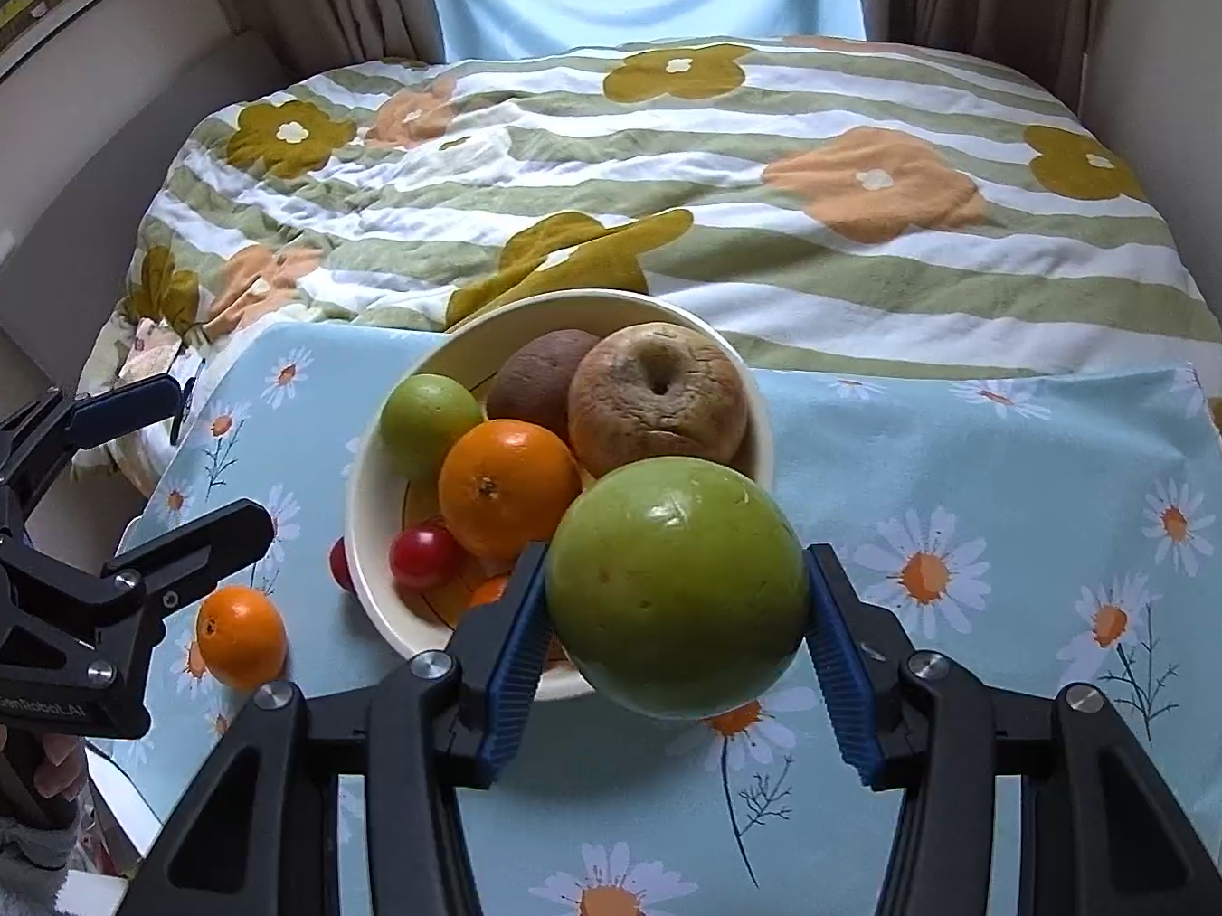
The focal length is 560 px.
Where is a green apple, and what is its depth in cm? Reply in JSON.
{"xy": [678, 588], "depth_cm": 8.7}
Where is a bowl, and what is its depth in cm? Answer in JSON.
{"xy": [366, 452], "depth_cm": 24.8}
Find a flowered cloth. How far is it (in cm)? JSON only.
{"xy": [990, 488], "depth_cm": 23.0}
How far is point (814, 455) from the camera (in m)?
0.25
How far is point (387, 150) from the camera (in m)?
0.93
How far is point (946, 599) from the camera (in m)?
0.21
